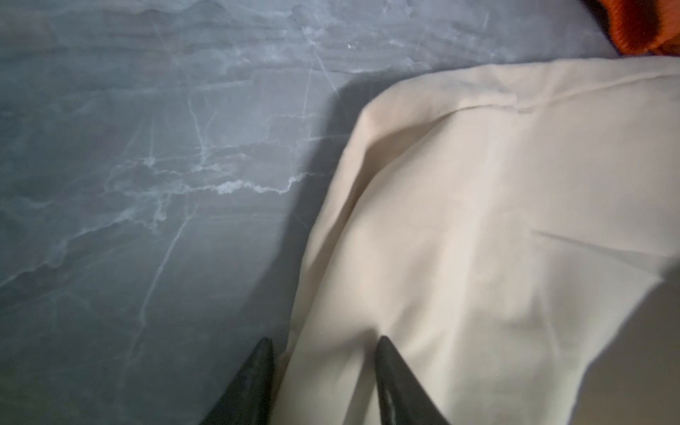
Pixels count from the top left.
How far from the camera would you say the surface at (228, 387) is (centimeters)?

About 6.8cm

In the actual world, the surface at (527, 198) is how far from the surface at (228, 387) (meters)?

About 0.153m

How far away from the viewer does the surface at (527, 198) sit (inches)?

About 4.8in

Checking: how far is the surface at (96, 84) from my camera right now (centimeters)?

About 10.3cm

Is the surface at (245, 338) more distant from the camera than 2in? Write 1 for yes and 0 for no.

1

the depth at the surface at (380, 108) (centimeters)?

About 11.6cm

